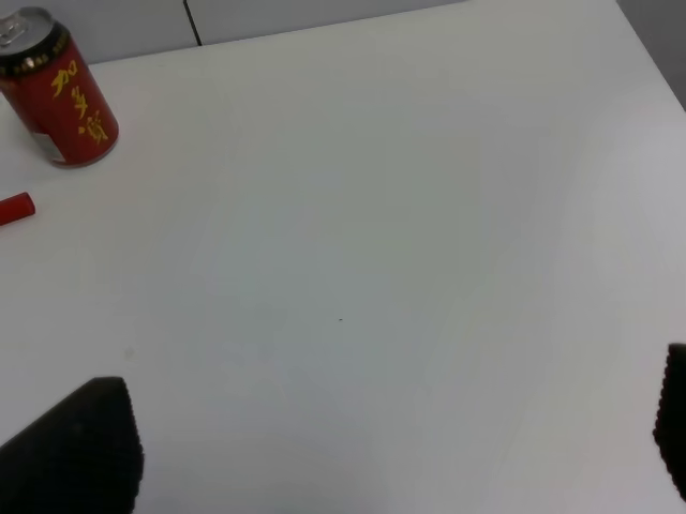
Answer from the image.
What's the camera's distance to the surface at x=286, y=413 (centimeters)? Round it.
About 40cm from the camera.
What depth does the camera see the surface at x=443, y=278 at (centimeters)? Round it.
Somewhere near 45cm.
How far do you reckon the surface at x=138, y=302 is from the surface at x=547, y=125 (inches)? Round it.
My estimate is 14in.
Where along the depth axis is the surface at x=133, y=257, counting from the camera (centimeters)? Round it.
That's 49cm.
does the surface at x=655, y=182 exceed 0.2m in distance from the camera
Yes.
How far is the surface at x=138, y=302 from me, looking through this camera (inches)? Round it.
Approximately 18in.
